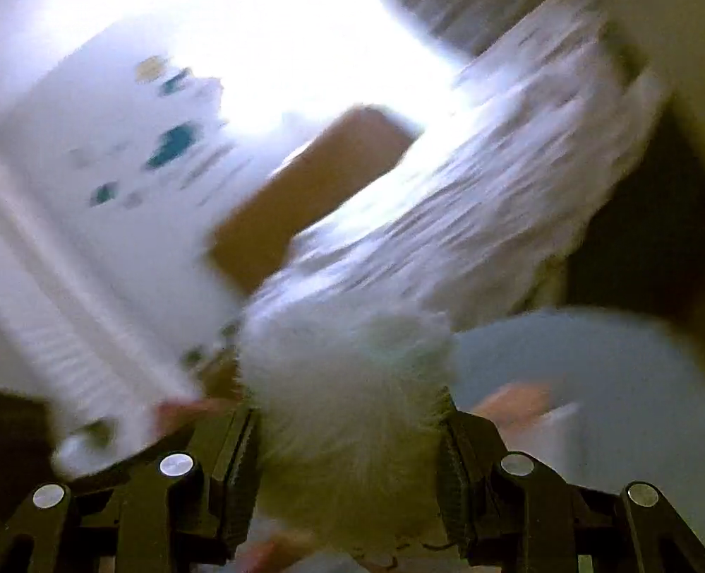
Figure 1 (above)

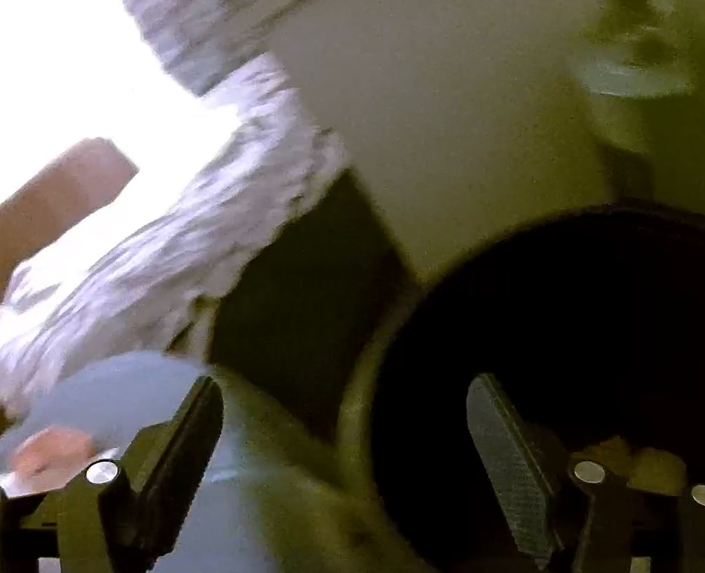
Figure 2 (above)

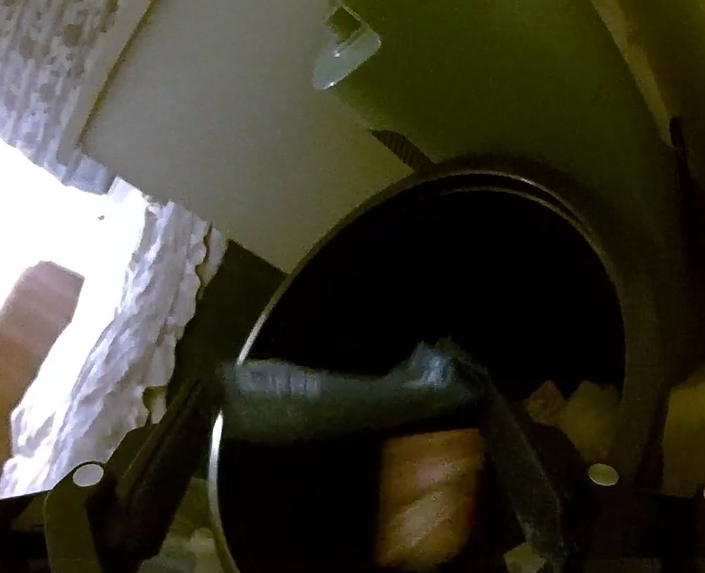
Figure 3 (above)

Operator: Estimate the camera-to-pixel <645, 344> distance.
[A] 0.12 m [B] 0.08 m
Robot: A
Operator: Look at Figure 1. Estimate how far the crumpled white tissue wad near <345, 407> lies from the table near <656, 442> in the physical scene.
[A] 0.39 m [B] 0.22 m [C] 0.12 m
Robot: B
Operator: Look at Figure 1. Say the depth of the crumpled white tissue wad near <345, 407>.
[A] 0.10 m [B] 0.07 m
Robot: A
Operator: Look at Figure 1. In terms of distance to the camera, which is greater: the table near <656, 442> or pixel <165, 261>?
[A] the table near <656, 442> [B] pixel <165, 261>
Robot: B
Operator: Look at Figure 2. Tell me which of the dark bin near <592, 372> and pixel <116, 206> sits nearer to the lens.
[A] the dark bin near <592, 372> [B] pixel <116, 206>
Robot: A
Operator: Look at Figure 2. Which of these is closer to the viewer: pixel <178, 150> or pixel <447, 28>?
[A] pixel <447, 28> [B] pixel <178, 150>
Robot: A
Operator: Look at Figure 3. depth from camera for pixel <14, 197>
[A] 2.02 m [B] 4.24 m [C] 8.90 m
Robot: A
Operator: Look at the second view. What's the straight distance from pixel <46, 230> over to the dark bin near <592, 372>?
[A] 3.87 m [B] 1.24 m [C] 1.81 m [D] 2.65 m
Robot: D
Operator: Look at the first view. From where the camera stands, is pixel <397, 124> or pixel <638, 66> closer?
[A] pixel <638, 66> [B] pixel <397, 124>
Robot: A
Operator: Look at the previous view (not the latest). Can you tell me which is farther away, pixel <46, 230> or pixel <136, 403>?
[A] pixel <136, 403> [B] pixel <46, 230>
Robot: B
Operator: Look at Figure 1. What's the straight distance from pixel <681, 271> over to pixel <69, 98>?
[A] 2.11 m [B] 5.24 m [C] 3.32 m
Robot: C
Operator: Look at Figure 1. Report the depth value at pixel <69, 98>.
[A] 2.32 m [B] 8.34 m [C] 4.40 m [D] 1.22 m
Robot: A
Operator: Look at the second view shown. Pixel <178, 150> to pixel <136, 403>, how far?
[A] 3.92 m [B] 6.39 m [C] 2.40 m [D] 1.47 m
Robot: C
